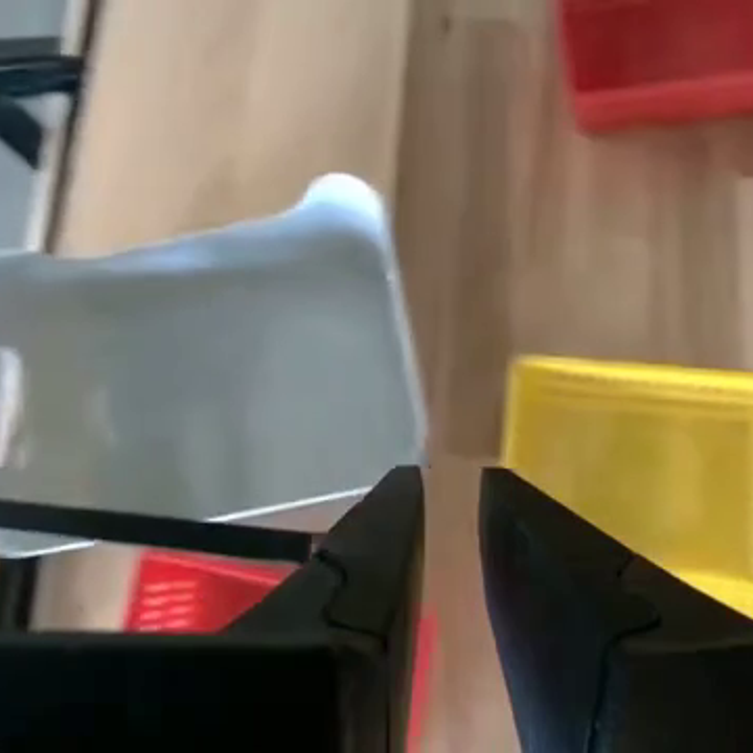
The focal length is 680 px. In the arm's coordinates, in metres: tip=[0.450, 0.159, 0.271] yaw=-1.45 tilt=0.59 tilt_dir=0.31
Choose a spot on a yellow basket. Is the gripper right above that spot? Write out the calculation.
Yellow basket: at (680, 452)
Spot straight below the gripper: (484, 531)
Error right in the image ≈ 0.110 m
Error up in the image ≈ 0.042 m
Image right, in the arm's axes = (cos(yaw), sin(yaw)) = (cos(-1.45), sin(-1.45)) = (0.121, -0.993)
Image up, in the arm's axes = (-sin(yaw), cos(yaw)) = (0.993, 0.121)
Move = error right × image right + error up × image up = 0.110 × (0.121, -0.993) + 0.042 × (0.993, 0.121) = (0.055, -0.104) m
New position = tip + move = (0.450, 0.159) + (0.055, -0.104) = (0.505, 0.055) m
Length of the move = √(0.055² + (-0.104)²) = 0.118 m
Lined up (within 0.02 m)? 0.118 ≥ 0.02, so no
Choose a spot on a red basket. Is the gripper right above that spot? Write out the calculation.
Red basket: at (672, 59)
Spot straight below the gripper: (484, 531)
Error right in the image ≈ 0.128 m
Error up in the image ≈ 0.290 m
Image right, in the arm's axes = (cos(yaw), sin(yaw)) = (cos(-1.45), sin(-1.45)) = (0.121, -0.993)
Image up, in the arm's axes = (-sin(yaw), cos(yaw)) = (0.993, 0.121)
Move = error right × image right + error up × image up = 0.128 × (0.121, -0.993) + 0.290 × (0.993, 0.121) = (0.303, -0.092) m
New position = tip + move = (0.450, 0.159) + (0.303, -0.092) = (0.753, 0.067) m
Length of the move = √(0.303² + (-0.092)²) = 0.317 m
Lined up (within 0.02 m)? 0.317 ≥ 0.02, so no
